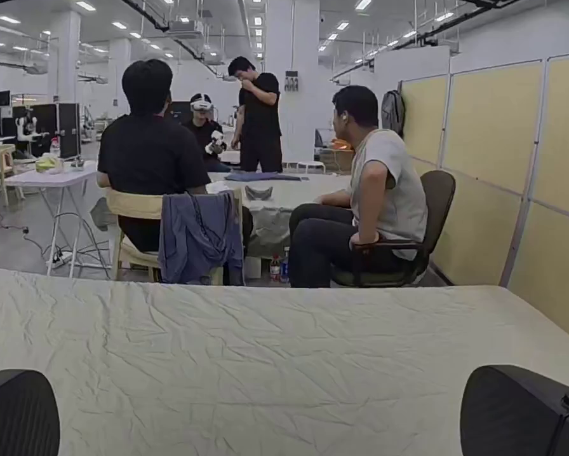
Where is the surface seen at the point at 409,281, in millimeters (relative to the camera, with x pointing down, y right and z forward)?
(240, 548, 1525)

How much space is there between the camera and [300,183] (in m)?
2.774

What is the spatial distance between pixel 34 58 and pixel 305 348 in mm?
8401

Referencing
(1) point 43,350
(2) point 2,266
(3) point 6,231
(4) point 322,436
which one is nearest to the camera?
(4) point 322,436

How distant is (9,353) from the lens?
0.665m

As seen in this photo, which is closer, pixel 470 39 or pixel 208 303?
pixel 208 303

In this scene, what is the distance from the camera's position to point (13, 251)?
2.327m

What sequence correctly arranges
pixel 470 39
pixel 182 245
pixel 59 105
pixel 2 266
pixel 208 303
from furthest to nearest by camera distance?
pixel 470 39
pixel 59 105
pixel 2 266
pixel 182 245
pixel 208 303

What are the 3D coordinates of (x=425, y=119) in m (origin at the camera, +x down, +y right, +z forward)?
(-0.835, 1.123, 2.620)

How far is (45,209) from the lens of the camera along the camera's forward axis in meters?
3.486

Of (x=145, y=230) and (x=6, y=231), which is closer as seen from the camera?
(x=145, y=230)

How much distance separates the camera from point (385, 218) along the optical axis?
1.417 metres

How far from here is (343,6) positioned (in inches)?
265.37

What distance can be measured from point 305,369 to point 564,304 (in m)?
1.160

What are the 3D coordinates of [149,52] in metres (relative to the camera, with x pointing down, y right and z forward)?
(-3.846, -2.974, 6.957)

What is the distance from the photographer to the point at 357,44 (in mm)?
7141

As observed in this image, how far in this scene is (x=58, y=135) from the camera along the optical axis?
565.7 centimetres

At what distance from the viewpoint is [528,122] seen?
1456 mm

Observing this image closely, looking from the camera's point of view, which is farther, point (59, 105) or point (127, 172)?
point (59, 105)

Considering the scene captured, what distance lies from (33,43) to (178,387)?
8.377 metres

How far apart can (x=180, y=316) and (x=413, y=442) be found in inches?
25.91

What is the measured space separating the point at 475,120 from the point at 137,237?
1978mm

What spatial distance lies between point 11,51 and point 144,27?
10.243ft
